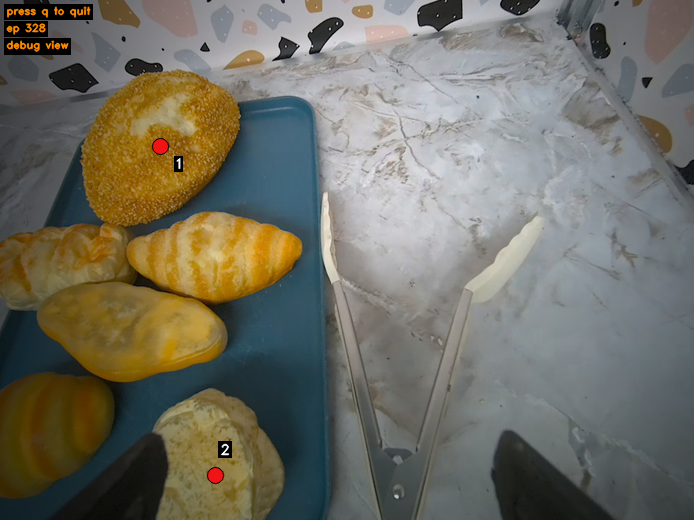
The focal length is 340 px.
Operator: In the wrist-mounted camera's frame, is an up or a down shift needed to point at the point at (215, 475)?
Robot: Down
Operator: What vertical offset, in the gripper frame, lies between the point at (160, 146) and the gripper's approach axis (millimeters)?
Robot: Up by 40 mm
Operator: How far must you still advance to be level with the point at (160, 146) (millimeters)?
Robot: ~220 mm
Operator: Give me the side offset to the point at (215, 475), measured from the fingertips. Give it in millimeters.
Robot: Left by 57 mm
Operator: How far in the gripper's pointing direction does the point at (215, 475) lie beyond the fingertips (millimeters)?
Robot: ~46 mm
